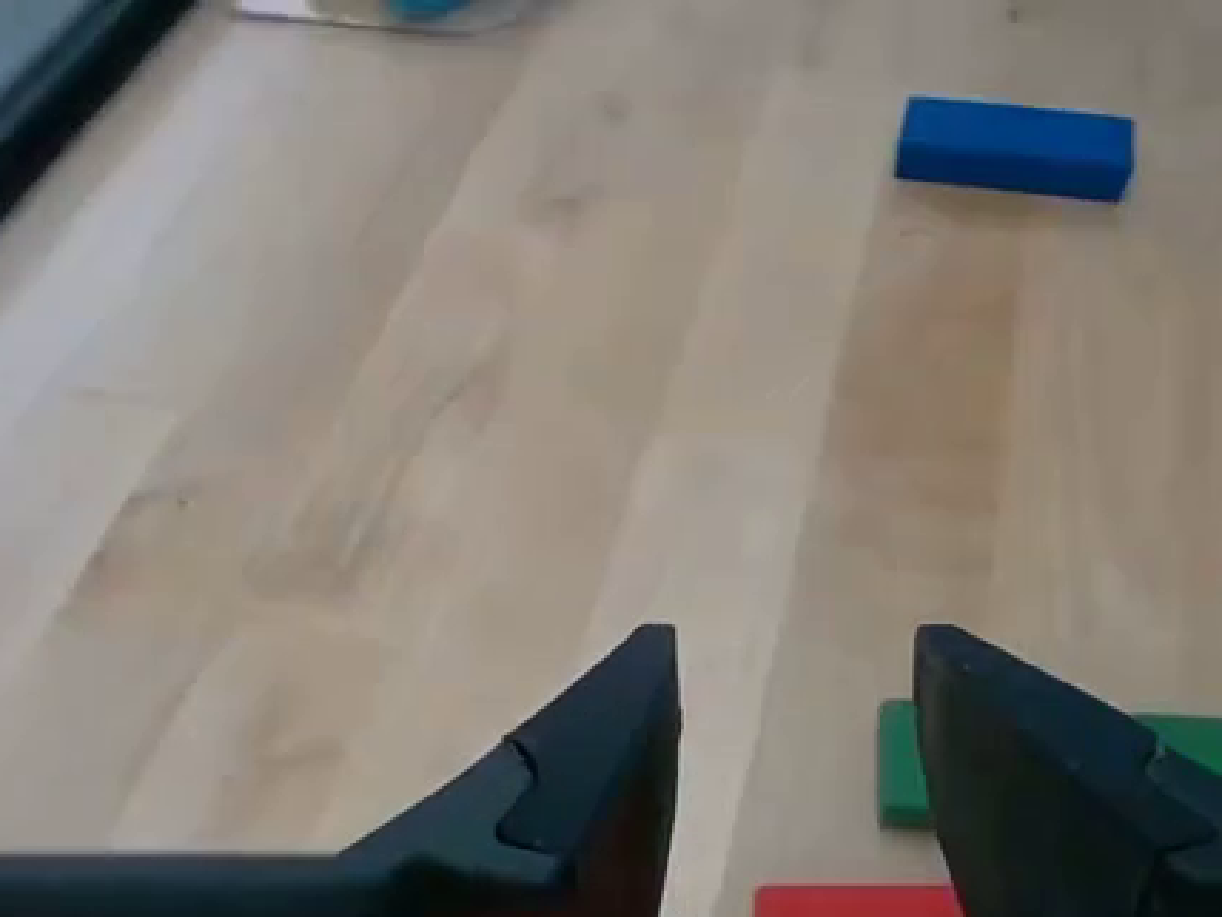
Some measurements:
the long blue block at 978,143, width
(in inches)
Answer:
About 1.1in across.
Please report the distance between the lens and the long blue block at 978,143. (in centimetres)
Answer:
Around 28.6cm.
